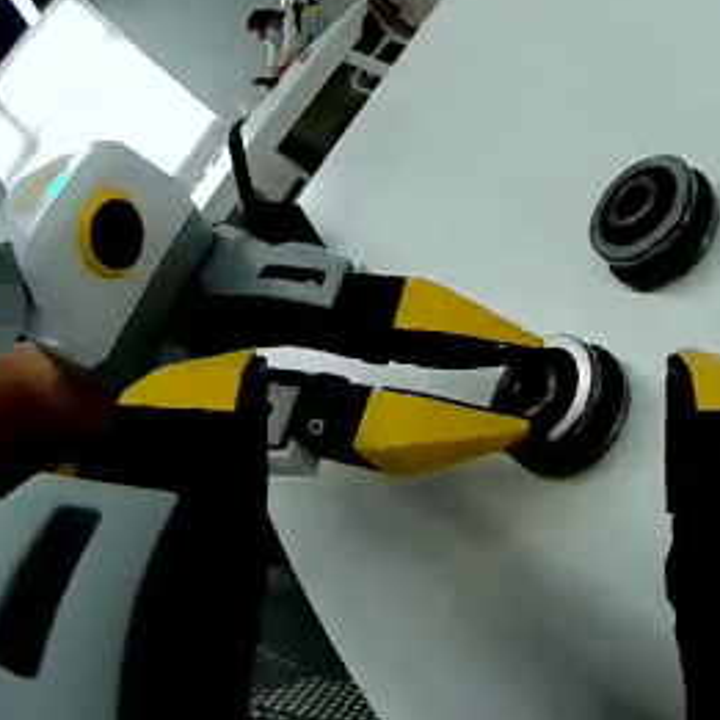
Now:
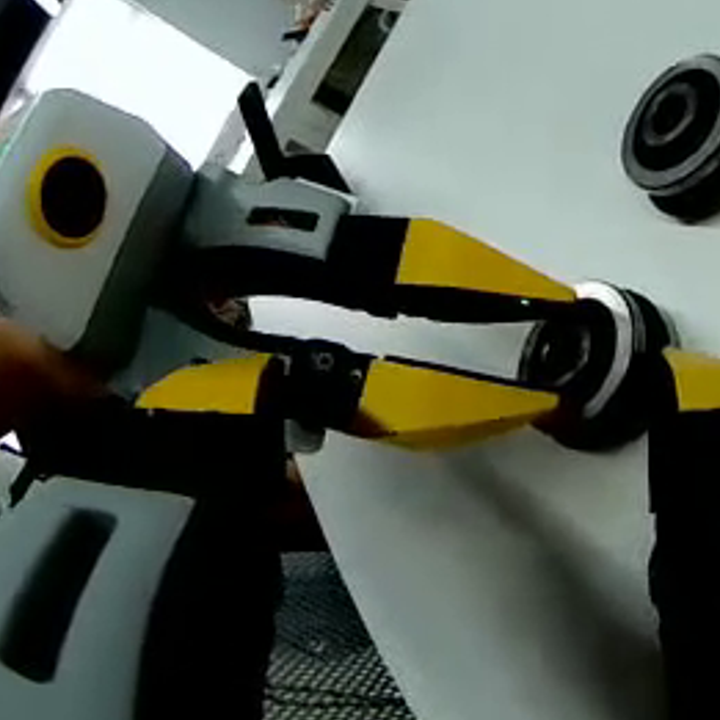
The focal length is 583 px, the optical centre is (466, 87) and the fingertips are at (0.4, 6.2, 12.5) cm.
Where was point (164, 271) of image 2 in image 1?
[180, 310]
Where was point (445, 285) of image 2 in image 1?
[435, 330]
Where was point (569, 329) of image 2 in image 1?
[538, 370]
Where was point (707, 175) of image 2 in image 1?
[659, 252]
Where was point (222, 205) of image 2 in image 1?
[237, 260]
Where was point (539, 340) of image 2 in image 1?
[510, 380]
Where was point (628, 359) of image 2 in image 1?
[586, 398]
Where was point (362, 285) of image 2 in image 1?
[362, 333]
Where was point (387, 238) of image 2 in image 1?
[386, 293]
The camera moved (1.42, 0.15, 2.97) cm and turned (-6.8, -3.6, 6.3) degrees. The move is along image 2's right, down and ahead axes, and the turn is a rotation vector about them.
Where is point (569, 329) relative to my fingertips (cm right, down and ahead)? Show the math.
Same point in image 1: (538, 370)
Lens distortion: too large to triangulate
Estimated depth ≈ 13.4 cm
Right of the camera ≈ 2.6 cm
Down from the camera ≈ 6.0 cm
From the fingertips = (right, down, depth) - fingertips = (2.6, 6.0, 13.4) - (0.4, 6.2, 12.5) = (2.2, -0.2, 0.9) cm
Between the fingers? maybe
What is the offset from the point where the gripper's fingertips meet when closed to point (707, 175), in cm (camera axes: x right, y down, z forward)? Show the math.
Same point in image 1: (659, 252)
Lens distortion: too large to triangulate
Estimated depth ≈ 13.1 cm
Right of the camera ≈ 5.8 cm
Down from the camera ≈ 2.1 cm
From the fingertips = (right, down, depth) - fingertips = (5.8, 2.1, 13.1) - (0.4, 6.2, 12.5) = (5.4, -4.1, 0.6) cm
Between the fingers? no
